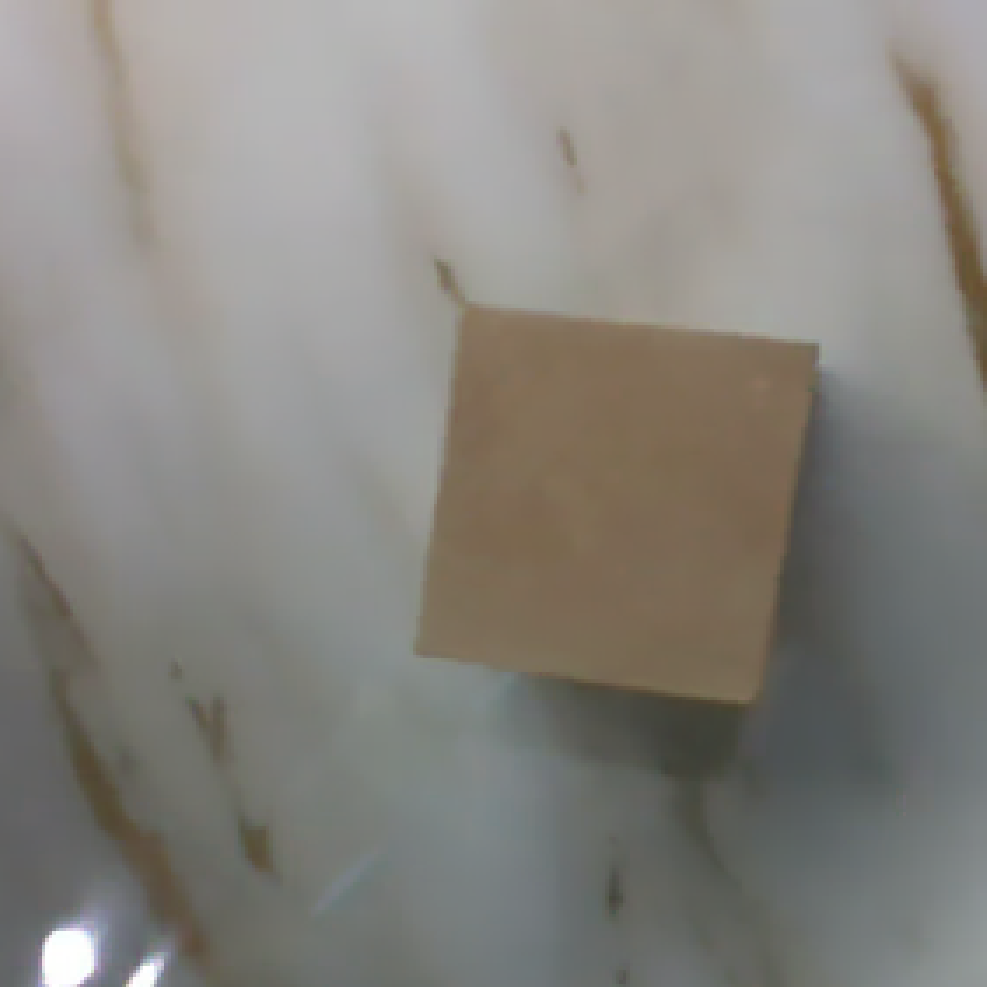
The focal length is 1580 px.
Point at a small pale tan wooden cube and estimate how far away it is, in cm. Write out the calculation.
Position in the image: (621, 425)
Edge pixels: (592, 680), (642, 326)
Apparent size = √((642 - 592)² + (680 - 326)²) = 358 px
True size ≈ 5.6 cm
Depth = focal length × true size / apparent size = 1580 × 5.6 / 358 = 24.7 cm
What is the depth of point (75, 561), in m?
0.331
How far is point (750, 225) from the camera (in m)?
0.308
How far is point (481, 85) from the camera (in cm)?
31.1
